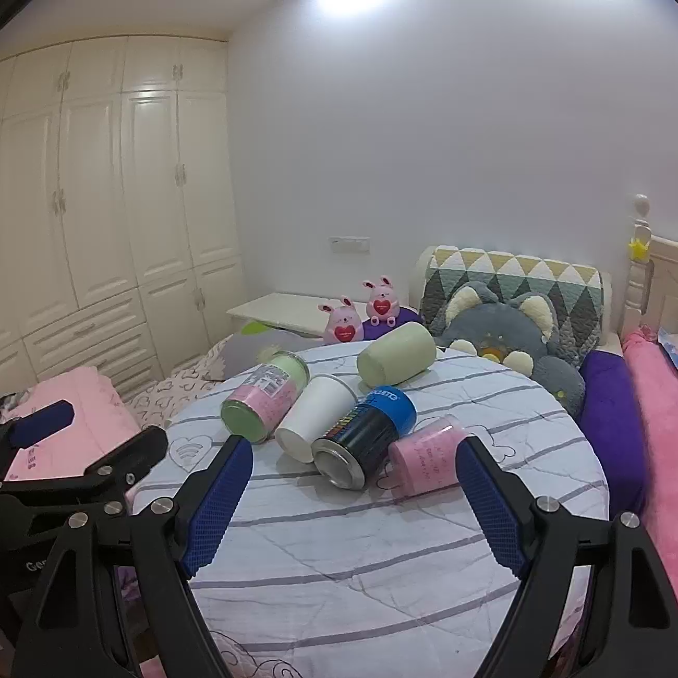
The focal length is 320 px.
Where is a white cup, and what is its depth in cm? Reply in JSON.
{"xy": [327, 399], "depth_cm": 35.3}
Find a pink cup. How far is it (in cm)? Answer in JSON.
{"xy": [423, 457], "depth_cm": 26.9}
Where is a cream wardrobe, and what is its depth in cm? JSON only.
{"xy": [90, 243], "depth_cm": 122.6}
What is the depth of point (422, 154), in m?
1.119
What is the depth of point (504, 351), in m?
0.879
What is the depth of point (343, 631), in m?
0.167
